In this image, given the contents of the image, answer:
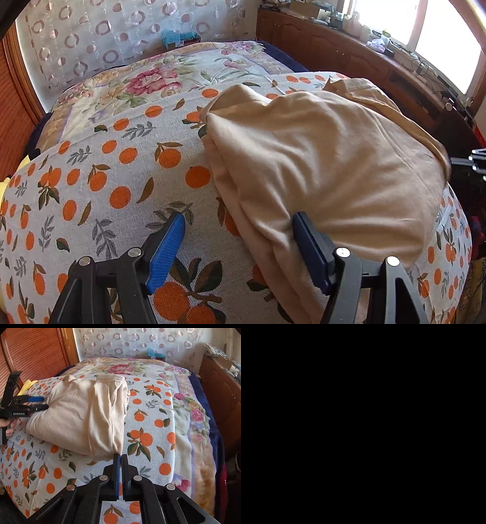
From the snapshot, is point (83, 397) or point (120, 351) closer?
point (83, 397)

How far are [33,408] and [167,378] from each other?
945 millimetres

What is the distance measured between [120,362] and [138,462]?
1.176m

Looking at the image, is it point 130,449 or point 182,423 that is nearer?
point 130,449

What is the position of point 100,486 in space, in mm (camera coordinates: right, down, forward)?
(-14, 43, 67)

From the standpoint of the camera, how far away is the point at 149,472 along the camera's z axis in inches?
5.56

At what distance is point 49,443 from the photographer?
184mm

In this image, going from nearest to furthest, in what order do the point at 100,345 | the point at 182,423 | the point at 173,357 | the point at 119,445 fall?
the point at 119,445, the point at 182,423, the point at 173,357, the point at 100,345

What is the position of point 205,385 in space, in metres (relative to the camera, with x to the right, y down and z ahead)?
(1.296, -0.632, 1.173)

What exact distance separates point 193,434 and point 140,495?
1.801 feet

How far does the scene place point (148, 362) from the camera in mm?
1015

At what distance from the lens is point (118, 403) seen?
0.567 ft

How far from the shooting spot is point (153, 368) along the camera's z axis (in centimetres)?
91.8

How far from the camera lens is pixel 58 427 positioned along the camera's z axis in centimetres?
16.6

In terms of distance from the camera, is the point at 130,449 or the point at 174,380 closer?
the point at 130,449

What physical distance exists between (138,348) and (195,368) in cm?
104.9

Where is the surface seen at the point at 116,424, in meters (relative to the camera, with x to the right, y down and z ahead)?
(-0.005, -0.002, 0.149)

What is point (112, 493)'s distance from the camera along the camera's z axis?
6.3cm

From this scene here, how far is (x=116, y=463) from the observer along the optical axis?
0.101 m

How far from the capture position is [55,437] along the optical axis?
0.163 m

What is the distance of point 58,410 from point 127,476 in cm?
18.5

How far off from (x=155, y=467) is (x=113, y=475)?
0.089 meters

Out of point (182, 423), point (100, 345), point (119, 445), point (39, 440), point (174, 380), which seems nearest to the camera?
point (119, 445)
